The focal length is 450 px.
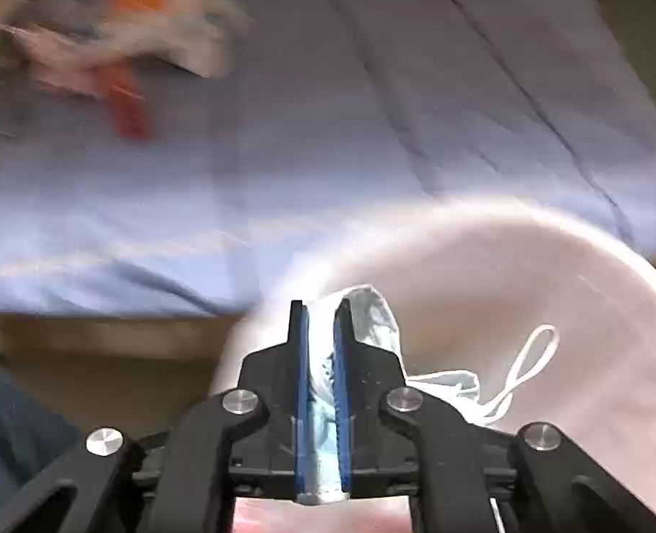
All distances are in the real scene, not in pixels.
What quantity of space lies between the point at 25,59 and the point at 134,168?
345 millimetres

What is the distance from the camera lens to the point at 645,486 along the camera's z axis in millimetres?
182

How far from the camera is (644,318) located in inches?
8.25

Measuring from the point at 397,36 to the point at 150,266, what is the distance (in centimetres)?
37.4

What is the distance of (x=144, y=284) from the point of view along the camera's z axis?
1.048 ft

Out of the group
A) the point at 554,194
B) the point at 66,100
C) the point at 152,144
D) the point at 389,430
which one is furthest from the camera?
the point at 66,100

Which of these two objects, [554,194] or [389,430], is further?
[554,194]

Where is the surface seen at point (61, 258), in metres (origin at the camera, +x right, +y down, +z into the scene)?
(-0.222, 0.001, 0.324)

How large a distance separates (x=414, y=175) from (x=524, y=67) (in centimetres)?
22.8

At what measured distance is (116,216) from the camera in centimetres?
34.3

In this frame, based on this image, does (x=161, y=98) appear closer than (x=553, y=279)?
No

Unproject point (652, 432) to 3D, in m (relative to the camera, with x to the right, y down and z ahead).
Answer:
(0.184, 0.104, 0.193)

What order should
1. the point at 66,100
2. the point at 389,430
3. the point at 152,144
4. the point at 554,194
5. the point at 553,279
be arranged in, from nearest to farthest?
the point at 389,430, the point at 553,279, the point at 554,194, the point at 152,144, the point at 66,100

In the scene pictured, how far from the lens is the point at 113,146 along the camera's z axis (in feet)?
1.26

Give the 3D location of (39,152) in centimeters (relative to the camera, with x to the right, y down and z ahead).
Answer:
(-30.3, -10.9, 38.4)

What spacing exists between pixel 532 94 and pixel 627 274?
0.28m

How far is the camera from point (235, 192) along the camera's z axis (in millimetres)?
354

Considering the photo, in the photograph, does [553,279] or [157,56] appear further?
[157,56]

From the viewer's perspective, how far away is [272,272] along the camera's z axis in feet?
1.05

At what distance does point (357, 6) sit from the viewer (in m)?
0.51

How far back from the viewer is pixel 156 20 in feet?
1.30

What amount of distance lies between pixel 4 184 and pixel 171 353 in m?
0.25

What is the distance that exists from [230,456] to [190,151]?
1.153 ft
